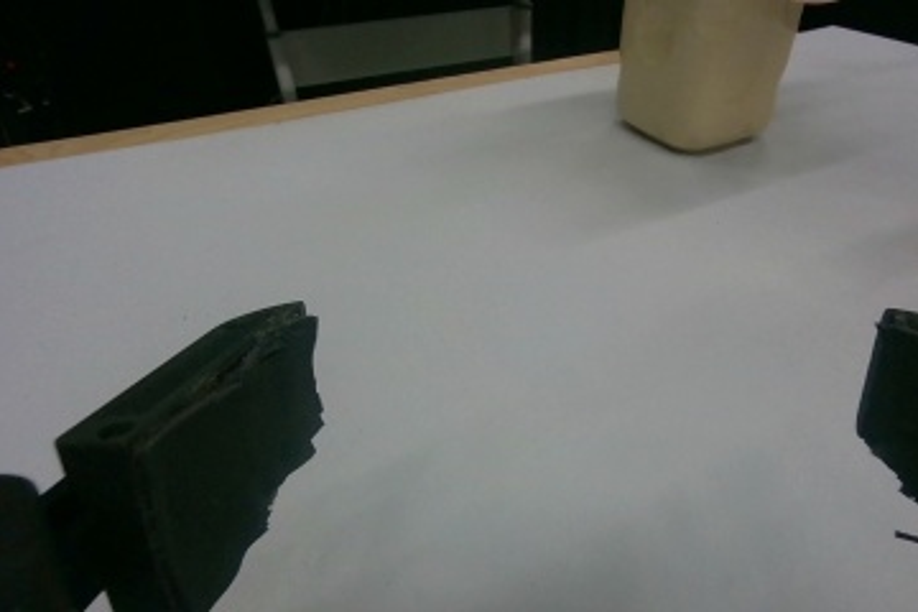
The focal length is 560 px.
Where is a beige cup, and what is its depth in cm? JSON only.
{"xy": [705, 47], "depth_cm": 30.0}
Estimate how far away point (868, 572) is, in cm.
14.6
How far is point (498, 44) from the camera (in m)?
1.796
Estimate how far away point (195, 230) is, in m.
0.270
